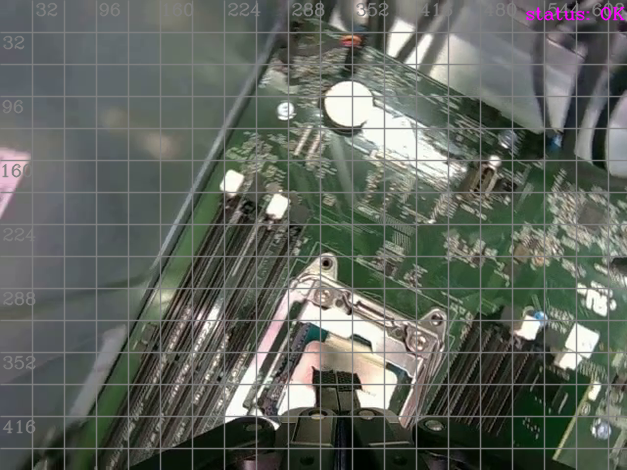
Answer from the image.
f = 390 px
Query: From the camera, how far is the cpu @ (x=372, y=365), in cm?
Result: 16.7
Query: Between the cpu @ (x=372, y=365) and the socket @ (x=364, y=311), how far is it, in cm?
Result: 2.3
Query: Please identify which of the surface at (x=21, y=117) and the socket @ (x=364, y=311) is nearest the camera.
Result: surface at (x=21, y=117)
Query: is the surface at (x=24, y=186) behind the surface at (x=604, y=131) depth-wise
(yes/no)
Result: no
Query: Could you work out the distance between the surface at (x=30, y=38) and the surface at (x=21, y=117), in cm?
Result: 1.3
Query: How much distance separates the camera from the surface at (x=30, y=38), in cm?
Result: 5.8
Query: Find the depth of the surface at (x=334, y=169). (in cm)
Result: 17.4
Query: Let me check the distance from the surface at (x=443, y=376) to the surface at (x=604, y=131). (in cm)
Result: 13.8
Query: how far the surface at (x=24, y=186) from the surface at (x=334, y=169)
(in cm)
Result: 12.3
